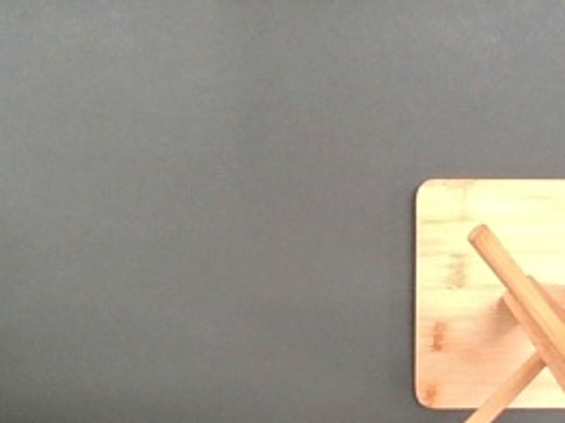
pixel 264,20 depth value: 57.4 cm
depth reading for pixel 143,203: 59.5 cm
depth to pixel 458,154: 56.3 cm
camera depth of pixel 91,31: 59.0 cm
